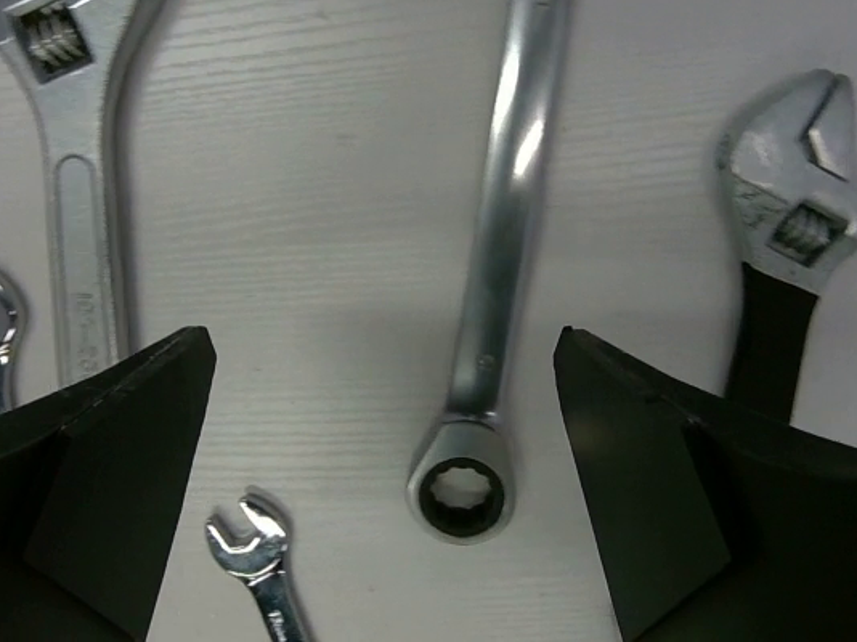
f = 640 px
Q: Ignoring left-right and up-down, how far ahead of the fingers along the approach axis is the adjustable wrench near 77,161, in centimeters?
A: 7.0cm
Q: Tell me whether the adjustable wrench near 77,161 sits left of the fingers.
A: Yes
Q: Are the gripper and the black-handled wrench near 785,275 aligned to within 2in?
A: No
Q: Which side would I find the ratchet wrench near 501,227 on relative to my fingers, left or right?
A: Right
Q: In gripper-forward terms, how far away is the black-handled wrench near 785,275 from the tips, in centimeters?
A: 3.7cm
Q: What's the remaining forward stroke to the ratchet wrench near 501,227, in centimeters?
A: 5.2cm
